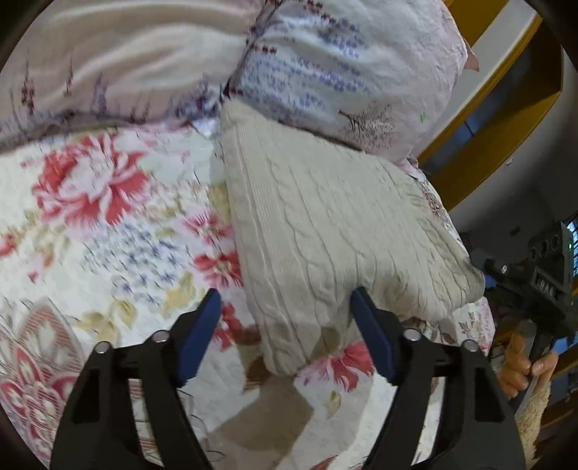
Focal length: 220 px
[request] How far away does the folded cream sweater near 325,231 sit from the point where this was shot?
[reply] Roughly 0.133m from the viewpoint.
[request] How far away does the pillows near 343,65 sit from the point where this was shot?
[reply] Roughly 0.216m from the viewpoint.
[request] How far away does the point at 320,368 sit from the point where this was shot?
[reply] Roughly 0.133m from the viewpoint.
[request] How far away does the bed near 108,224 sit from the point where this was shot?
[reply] Roughly 0.116m from the viewpoint.
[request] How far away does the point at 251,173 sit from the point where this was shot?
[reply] Roughly 0.145m from the viewpoint.
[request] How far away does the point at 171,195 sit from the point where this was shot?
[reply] Roughly 0.152m from the viewpoint.
